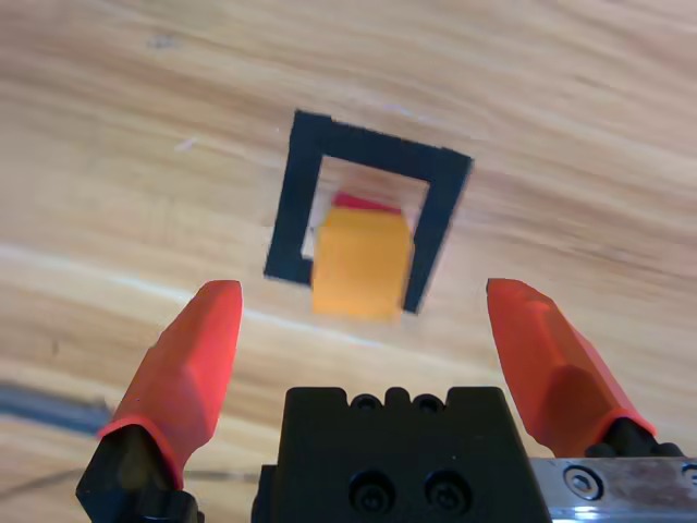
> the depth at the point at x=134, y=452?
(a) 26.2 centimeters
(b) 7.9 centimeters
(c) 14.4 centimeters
b
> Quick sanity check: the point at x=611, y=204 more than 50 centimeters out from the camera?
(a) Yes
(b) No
b
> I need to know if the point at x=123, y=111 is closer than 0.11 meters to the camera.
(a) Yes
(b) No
b
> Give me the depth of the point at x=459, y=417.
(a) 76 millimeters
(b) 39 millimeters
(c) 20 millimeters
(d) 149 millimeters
a
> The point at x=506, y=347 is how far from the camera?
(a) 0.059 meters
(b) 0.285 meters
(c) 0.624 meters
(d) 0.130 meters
d
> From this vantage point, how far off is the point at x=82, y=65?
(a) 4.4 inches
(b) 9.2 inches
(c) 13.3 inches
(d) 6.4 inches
b
